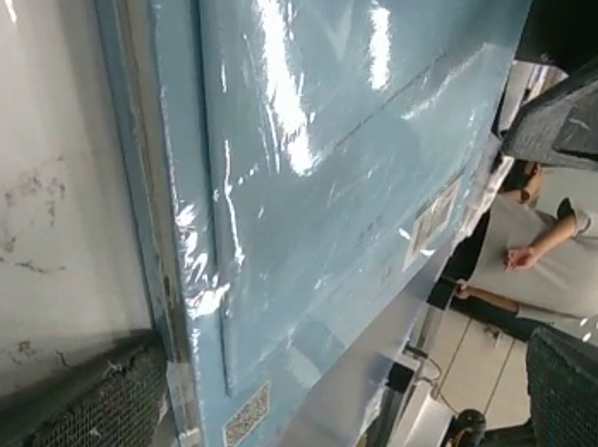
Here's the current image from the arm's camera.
Operator: depth of the spot at pixel <329, 139>
In inches, please.
Robot: About 5.5 inches
Operator: Is it the case that the spot at pixel <146, 141> lies farther from the camera than the spot at pixel <470, 14>? (yes/no)
Robot: No
Operator: Compute the depth of the spot at pixel <86, 374> in camera coordinates. In inches, please.
Robot: About 4.6 inches
Operator: How much further from the lens than the spot at pixel <275, 292> is the spot at pixel <590, 268>, in inches?
Robot: About 108.1 inches
